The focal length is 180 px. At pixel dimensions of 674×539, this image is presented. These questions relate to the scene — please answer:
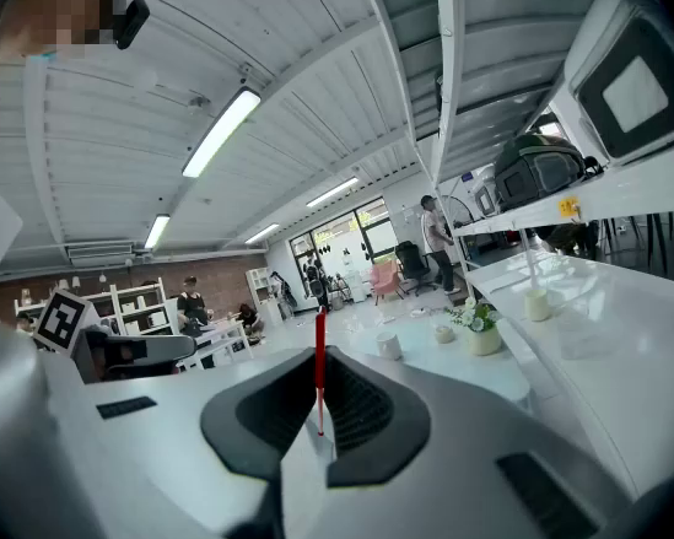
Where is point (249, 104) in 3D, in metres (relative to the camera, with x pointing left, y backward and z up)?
(0.701, -1.093, 1.344)

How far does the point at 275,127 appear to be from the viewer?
1.805 meters

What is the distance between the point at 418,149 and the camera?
1384 mm

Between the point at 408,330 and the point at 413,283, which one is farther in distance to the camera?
the point at 413,283

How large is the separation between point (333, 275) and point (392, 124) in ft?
12.173

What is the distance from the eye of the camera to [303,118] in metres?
1.828

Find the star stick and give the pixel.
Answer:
[318, 359]

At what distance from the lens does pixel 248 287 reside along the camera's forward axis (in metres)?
5.107

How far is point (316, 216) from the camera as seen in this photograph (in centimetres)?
492.5

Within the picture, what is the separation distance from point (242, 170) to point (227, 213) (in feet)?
4.734

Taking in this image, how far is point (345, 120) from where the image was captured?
2098 millimetres

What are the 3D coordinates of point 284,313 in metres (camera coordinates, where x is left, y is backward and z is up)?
(1.462, -4.996, -1.248)

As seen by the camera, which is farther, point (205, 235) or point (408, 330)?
point (205, 235)

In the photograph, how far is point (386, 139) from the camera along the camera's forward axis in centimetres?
265.2

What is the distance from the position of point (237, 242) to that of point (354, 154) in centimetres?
374.9

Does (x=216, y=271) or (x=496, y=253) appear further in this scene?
(x=216, y=271)

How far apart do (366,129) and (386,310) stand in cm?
316.7

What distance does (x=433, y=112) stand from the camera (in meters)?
0.997
